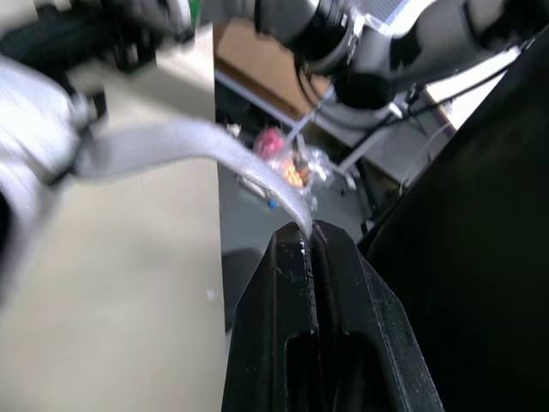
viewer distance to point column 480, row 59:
11.3 in
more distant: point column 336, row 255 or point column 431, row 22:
point column 431, row 22
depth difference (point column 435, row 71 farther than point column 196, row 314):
4.7 in
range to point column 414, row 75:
12.3 in
